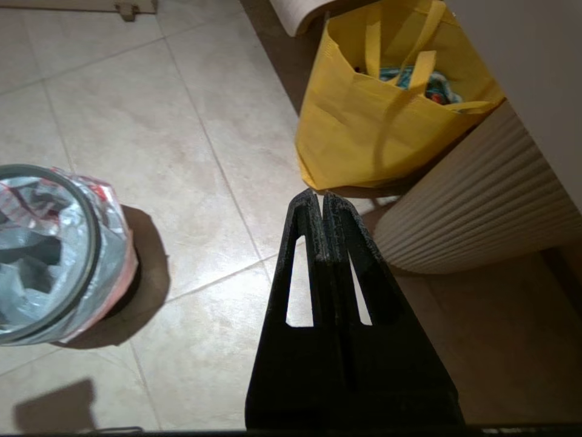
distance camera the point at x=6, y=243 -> 63.1 cm
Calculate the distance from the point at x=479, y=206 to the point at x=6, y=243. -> 70.4 cm
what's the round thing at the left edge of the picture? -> a bin with a plastic liner
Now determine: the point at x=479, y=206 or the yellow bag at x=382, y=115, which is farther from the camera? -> The yellow bag
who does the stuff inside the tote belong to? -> Can't tell whose it is from a photo.
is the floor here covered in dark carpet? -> no, it's light tile
